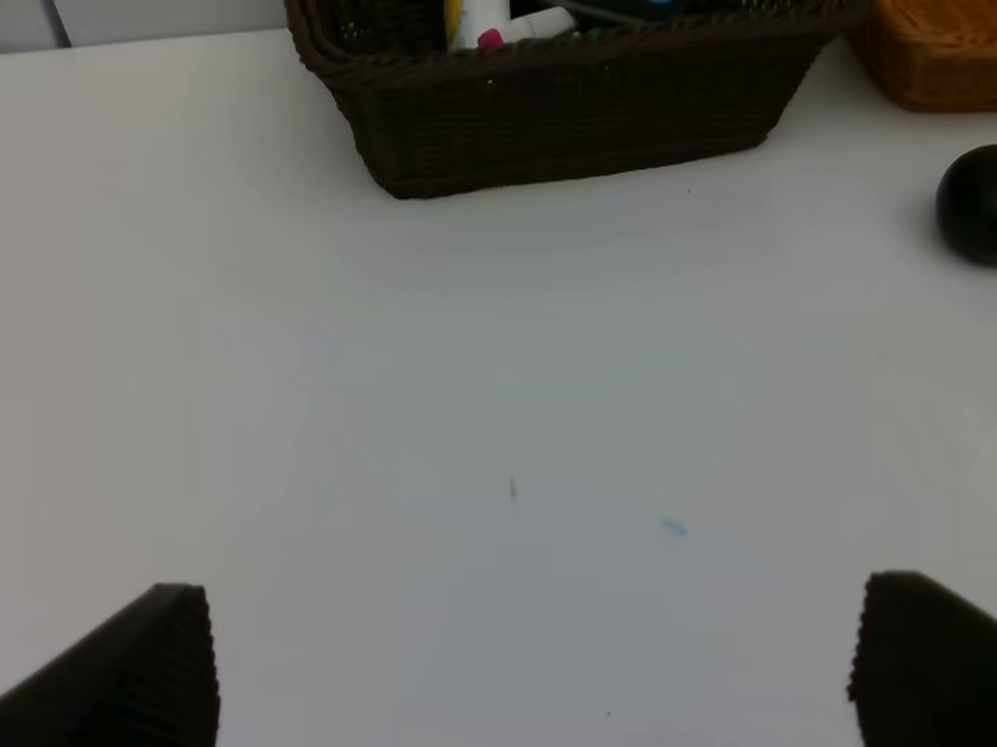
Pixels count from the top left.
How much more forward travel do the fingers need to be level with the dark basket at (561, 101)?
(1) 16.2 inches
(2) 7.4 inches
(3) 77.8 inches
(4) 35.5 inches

1

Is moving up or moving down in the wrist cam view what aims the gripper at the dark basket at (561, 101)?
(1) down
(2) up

2

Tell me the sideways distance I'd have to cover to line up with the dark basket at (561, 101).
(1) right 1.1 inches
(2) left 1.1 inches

1

